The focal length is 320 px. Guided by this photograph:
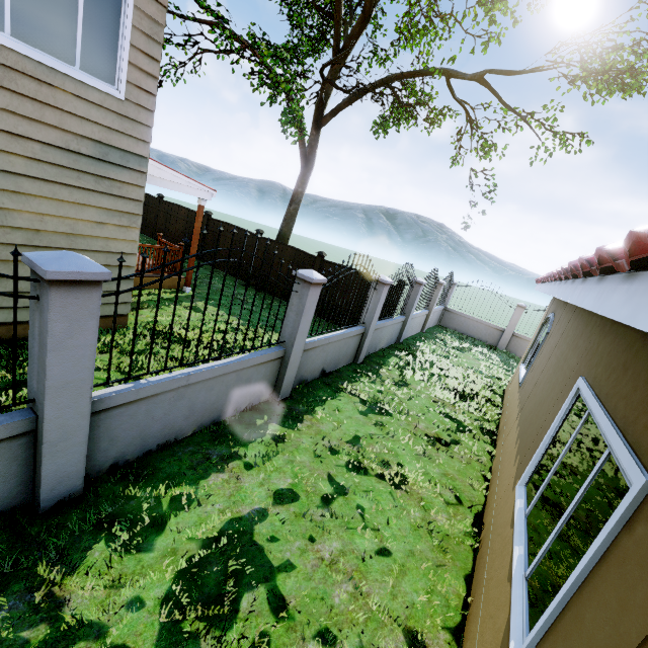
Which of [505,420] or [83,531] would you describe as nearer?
[83,531]

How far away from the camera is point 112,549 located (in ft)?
9.32

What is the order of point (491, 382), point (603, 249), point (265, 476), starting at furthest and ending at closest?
point (491, 382) → point (265, 476) → point (603, 249)

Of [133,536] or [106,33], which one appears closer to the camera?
[133,536]

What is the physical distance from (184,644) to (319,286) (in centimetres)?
439

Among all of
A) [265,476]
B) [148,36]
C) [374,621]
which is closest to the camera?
[374,621]

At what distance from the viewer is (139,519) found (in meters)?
3.17

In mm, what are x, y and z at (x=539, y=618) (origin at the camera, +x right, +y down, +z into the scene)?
(1278, 1747, 1925)

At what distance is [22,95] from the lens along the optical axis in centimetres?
428

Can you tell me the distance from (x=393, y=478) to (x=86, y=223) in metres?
6.42

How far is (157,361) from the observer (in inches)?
222

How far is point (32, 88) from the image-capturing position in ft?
14.2

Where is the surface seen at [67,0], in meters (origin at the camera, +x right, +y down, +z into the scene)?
(-3.41, -4.29, 4.30)

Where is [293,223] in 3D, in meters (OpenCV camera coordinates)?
(-1.22, -3.97, 12.78)

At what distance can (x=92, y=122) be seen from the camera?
4973 millimetres

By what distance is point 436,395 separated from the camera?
810cm

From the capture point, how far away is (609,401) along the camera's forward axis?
2.32 meters

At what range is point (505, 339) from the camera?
15523mm

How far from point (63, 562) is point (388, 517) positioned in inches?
128

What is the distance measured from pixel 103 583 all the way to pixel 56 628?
13.6 inches

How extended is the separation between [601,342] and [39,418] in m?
5.08

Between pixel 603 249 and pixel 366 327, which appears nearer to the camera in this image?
pixel 603 249

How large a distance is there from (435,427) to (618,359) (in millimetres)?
4487
